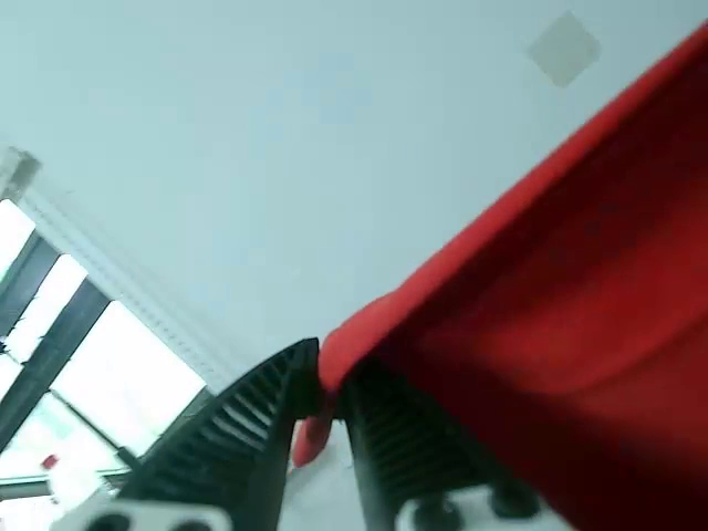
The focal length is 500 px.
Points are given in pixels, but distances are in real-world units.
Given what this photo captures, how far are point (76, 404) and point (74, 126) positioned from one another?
206.1cm

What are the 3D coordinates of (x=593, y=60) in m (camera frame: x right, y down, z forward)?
(0.286, -0.245, 0.595)

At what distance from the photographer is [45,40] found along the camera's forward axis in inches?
24.66

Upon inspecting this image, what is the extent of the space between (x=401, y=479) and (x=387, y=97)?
1.915 ft

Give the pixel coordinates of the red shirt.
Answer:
(553, 288)

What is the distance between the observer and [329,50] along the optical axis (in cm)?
61.1

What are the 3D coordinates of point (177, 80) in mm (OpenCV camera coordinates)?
(-217, -232, 624)

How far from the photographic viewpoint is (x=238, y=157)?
2.062 feet

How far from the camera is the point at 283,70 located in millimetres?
617

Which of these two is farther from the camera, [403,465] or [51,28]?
[51,28]

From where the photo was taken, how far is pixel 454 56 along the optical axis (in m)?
0.61

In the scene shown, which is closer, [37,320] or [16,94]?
[16,94]

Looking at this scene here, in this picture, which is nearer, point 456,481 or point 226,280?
point 456,481

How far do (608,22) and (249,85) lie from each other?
0.43 m

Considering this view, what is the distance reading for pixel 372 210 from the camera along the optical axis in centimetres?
62.4

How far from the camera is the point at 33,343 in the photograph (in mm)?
2268

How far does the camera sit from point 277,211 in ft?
2.07

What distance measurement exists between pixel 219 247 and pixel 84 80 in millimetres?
268
